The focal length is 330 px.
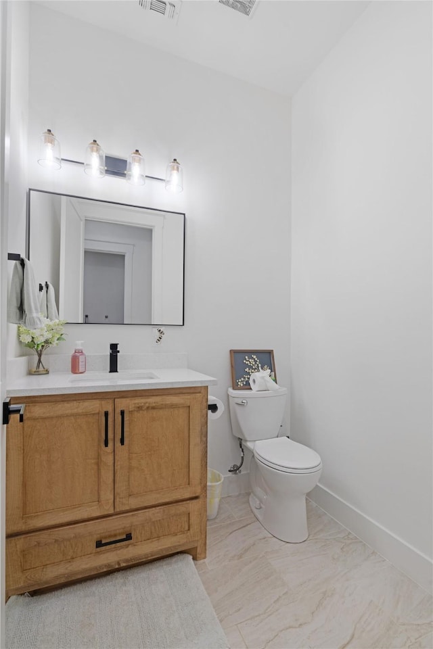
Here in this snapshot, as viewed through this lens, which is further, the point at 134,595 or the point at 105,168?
the point at 105,168

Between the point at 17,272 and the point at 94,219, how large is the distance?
0.94 meters

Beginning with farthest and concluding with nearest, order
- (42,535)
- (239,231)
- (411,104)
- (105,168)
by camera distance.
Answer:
(239,231) → (105,168) → (411,104) → (42,535)

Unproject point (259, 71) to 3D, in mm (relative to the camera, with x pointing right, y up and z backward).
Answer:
(306, 1806, -2381)

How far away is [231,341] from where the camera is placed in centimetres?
241

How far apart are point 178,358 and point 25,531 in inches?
46.2

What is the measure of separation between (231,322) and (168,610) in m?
1.61

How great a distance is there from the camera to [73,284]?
77.7 inches

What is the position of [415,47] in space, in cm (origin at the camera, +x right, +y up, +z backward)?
(98, 136, -164)

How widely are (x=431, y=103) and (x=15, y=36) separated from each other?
1.97 m

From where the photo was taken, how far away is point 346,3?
74.4 inches

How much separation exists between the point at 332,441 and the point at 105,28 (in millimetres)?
2970

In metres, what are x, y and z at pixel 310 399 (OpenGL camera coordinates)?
(0.67, -0.53, -2.37)

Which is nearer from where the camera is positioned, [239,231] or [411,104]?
[411,104]

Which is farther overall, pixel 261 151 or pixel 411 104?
pixel 261 151

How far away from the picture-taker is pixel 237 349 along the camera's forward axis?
95.2 inches

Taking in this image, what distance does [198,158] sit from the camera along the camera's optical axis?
2.32 meters

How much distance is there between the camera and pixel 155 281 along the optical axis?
218cm

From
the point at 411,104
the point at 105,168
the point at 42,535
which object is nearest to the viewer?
the point at 42,535

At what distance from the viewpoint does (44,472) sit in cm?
141

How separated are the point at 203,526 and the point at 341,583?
2.23 ft

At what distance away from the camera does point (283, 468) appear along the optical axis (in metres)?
1.77

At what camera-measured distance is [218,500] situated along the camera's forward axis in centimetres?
205
